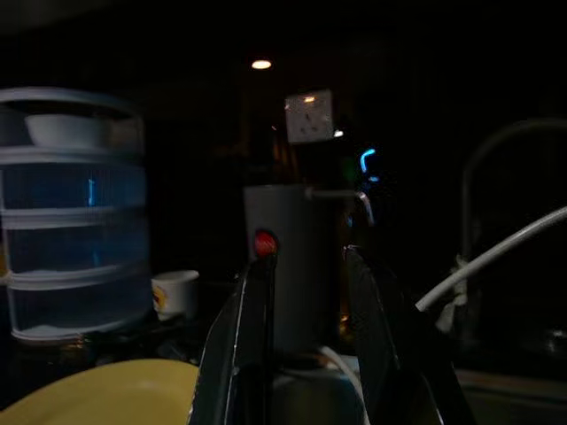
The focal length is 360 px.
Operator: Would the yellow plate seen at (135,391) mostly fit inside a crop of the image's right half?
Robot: No
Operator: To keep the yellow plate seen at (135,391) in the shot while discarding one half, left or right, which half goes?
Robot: Right
